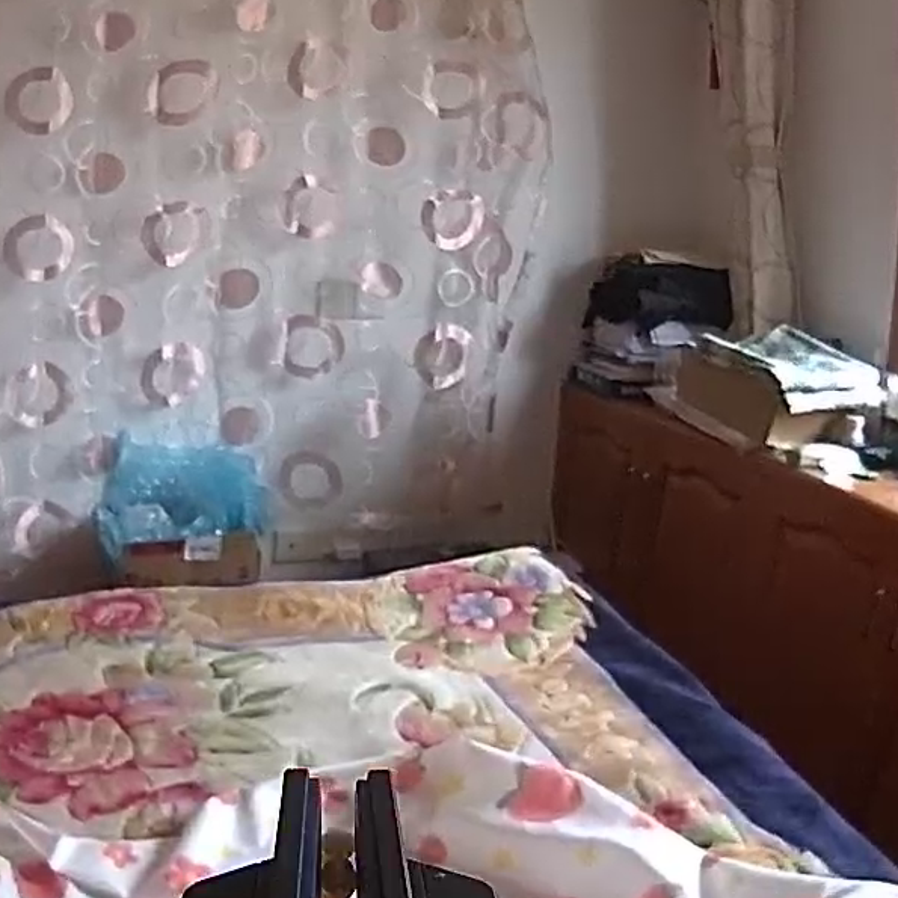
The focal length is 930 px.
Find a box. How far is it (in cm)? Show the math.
Pixel: (192, 559)
Endpoints: (119, 560), (262, 557)
Span in the image = √((262 − 119)² + (560 − 557)²) = 143 px
Actual span ≈ 30.4 cm
Depth = focal length × actual span / span in the image = 930 × 30.4 / 143 = 197.7 cm
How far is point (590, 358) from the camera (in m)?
2.27
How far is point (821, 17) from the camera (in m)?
1.70
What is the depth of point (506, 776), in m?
0.91
